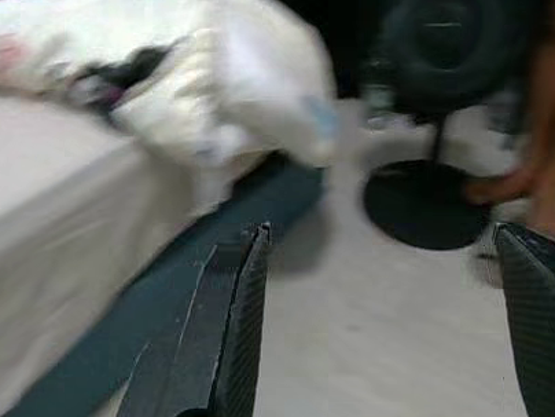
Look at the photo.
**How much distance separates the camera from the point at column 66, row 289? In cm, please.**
Maybe 73.1 cm.

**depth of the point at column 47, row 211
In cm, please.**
That's 69.2 cm.

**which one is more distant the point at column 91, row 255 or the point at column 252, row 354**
The farther one is the point at column 91, row 255.

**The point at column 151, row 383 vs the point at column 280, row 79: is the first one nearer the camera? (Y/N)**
Y

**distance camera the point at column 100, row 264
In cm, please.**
Approximately 76.6 cm.

